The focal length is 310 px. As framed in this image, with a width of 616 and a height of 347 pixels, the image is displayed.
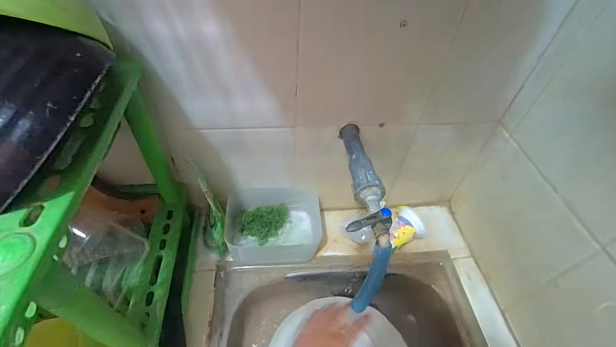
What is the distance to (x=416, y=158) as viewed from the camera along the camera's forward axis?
55.1cm

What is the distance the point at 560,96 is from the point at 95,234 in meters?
0.676

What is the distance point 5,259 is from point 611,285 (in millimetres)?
555

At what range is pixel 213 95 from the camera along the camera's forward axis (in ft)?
1.371

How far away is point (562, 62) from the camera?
1.318ft

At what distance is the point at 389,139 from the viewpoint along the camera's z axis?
517mm

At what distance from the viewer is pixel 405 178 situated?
58.1cm

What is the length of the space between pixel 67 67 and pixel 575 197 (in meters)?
0.544

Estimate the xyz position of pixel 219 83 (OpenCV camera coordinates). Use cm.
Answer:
(-11.7, -11.9, 40.7)

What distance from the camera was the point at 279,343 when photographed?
0.434 metres

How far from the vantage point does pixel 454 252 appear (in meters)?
0.604

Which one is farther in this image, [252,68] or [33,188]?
[252,68]

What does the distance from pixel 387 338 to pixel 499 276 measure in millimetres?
239

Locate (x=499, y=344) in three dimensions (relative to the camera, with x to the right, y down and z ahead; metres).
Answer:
(0.309, 0.276, 0.495)

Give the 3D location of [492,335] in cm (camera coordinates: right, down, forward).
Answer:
(30.2, 26.5, 50.3)

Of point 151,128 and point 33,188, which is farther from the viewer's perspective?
point 151,128

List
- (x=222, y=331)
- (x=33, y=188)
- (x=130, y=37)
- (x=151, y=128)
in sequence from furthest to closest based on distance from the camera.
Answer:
(x=222, y=331) → (x=151, y=128) → (x=130, y=37) → (x=33, y=188)

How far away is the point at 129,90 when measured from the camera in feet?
1.057

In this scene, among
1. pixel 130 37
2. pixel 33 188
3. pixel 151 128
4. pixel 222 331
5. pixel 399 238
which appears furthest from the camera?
pixel 399 238

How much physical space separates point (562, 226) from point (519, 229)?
7.8cm

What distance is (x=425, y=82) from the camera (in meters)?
0.441

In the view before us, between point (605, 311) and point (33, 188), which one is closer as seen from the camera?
point (33, 188)

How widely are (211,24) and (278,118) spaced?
152 millimetres
